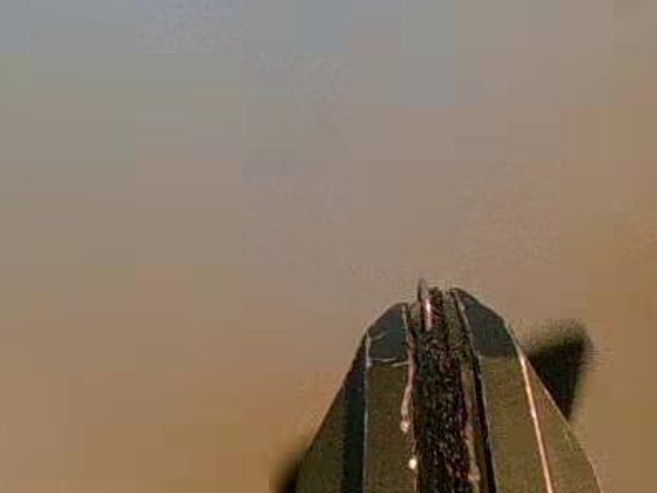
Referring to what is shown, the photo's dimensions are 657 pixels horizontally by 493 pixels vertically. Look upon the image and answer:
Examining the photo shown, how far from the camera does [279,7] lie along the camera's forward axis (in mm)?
351

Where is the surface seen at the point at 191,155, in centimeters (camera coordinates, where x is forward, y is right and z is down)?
(37.1, -7.4, -5.0)

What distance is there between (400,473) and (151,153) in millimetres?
317

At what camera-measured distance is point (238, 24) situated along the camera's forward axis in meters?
0.348

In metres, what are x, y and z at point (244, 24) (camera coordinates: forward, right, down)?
(0.349, -0.043, -0.115)

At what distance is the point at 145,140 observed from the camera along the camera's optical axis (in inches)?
14.14

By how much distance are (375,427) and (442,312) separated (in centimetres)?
2.4

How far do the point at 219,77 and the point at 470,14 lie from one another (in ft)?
0.487

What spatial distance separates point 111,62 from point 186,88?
0.039 meters

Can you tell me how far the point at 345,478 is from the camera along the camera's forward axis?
0.241 ft

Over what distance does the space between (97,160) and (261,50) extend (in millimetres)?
103

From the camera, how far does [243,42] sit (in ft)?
1.158

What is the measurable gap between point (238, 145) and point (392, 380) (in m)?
0.309

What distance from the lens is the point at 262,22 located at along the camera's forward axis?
352mm

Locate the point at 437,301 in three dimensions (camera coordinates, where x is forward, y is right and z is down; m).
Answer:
(0.101, 0.016, 0.008)

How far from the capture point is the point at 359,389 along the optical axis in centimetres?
8.4

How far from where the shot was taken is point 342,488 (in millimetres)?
73

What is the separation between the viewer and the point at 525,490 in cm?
6.8
